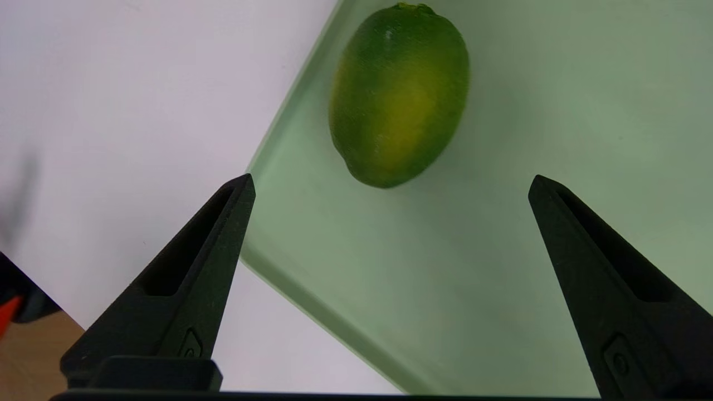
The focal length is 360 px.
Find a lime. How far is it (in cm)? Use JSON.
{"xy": [399, 95], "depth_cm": 15.3}
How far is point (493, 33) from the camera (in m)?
0.20
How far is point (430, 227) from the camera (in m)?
0.22
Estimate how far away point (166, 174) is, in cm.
26.9
